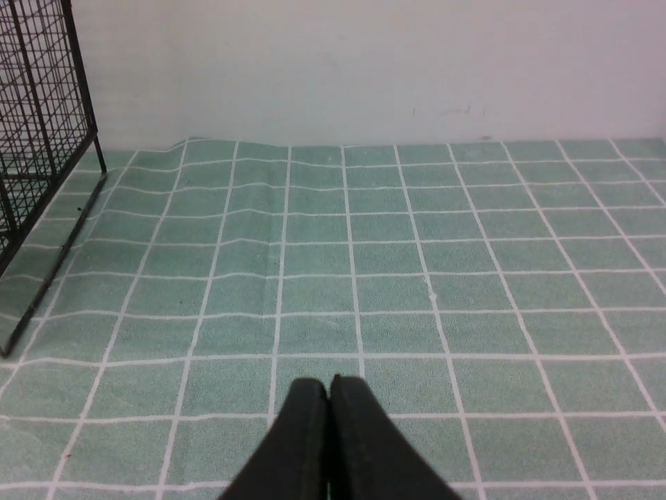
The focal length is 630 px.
Prompt: For this image, is the camera closer to the point at (440,464) or not, when compared with the point at (114,125)? (Y/N)
Response: Y

Prompt: For this image, is the camera closer to the point at (432,242) or not, when compared with the point at (422,466)? (Y/N)
Response: N

Prompt: Need depth of the point at (332,210) from the camera. Give it in cm.
Response: 48.4 centimeters

Prompt: How much distance separates the camera from the point at (423,215) (cm)?
Response: 47.6 centimeters

Prompt: How far into the scene is the point at (628,236), counting from the camera (cm)?
Response: 44.9 centimeters

Prompt: Not the pixel distance, the real one: how far is the point at (114,125) from the point at (432,242) (cm)?
Response: 30.3 centimeters

